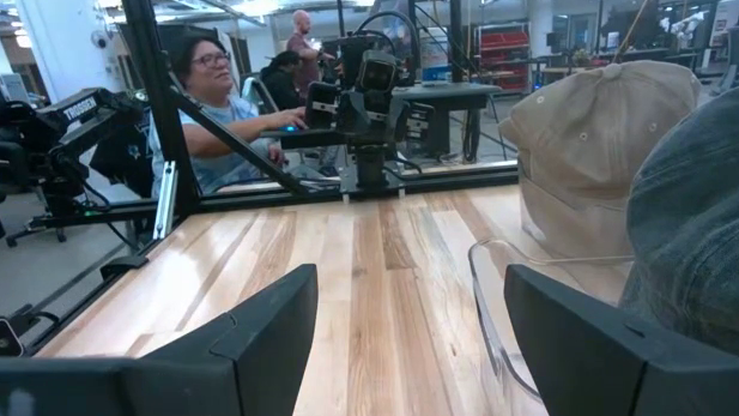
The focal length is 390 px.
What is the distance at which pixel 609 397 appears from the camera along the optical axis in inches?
2.57

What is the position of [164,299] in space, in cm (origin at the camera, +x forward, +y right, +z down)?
(47.5, -25.1, 11.2)

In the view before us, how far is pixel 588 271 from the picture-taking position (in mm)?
446

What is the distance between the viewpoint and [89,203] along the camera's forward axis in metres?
0.811

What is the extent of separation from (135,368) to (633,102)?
1.607ft

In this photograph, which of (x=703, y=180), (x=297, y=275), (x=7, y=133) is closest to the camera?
(x=297, y=275)

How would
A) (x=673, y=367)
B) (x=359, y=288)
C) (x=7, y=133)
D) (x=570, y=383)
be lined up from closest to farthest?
1. (x=673, y=367)
2. (x=570, y=383)
3. (x=359, y=288)
4. (x=7, y=133)

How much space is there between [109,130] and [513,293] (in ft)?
2.940

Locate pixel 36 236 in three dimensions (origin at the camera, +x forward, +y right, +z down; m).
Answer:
(3.249, -2.786, 0.241)

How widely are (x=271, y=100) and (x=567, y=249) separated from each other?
121.00 inches

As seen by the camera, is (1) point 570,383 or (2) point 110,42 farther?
(2) point 110,42

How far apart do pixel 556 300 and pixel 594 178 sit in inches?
15.89

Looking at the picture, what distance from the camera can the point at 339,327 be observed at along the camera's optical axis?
0.392 m

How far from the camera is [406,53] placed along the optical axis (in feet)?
3.991

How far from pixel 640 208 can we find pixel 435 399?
0.200 metres

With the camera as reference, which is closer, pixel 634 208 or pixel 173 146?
pixel 634 208

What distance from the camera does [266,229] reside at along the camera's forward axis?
0.655 m

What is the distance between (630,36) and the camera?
4.301m

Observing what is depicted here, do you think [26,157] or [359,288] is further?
[26,157]

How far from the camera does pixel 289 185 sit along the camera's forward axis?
0.763 meters

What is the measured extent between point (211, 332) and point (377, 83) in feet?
1.772

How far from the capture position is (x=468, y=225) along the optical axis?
59.8cm

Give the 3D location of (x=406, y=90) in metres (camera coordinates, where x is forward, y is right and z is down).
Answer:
(1.483, 0.141, -0.447)
